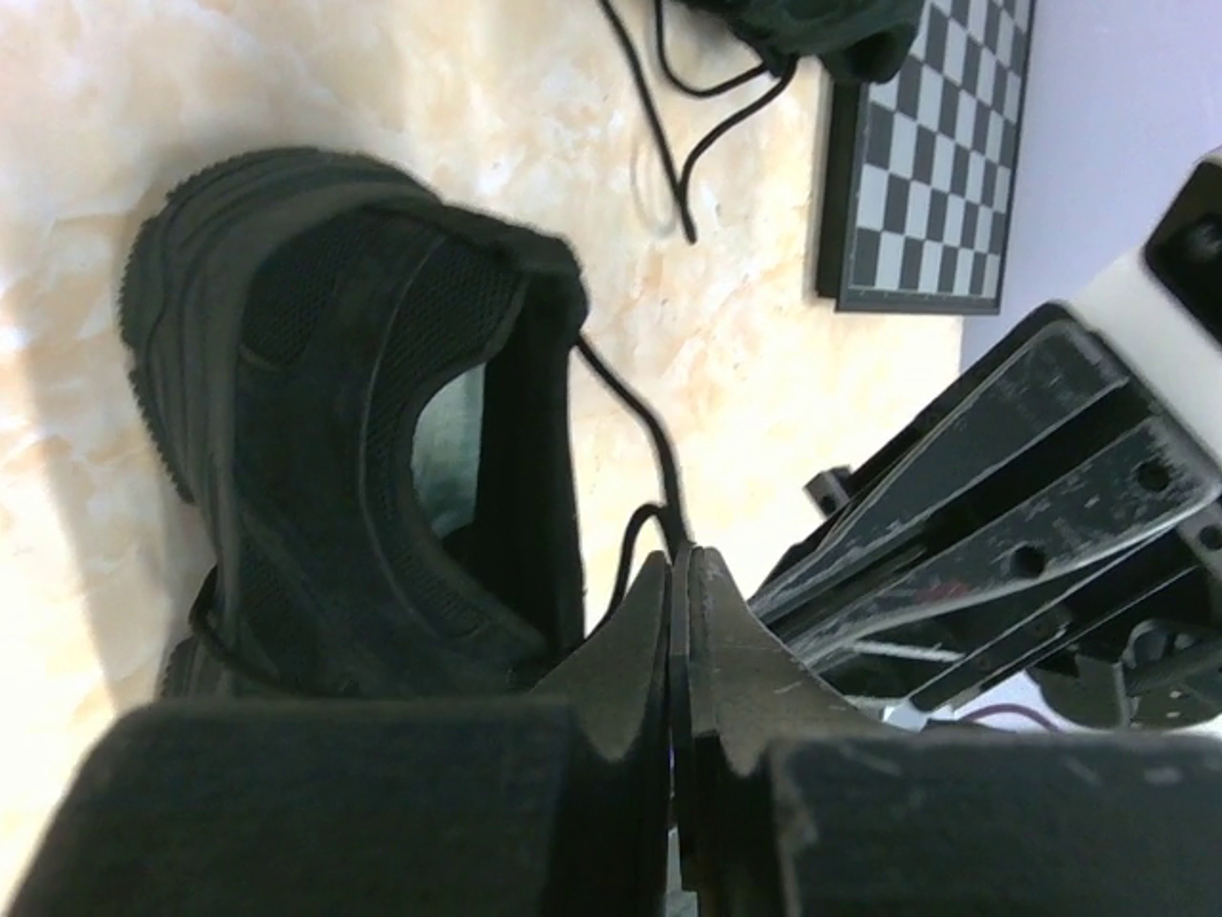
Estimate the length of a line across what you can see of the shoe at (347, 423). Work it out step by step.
True span ~ 11.1 cm
Edge pixels: (147, 423), (568, 423)
Span in the image = 568 - 147 = 421 px
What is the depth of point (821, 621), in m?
0.185
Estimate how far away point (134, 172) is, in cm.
21.0
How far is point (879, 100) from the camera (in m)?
0.484
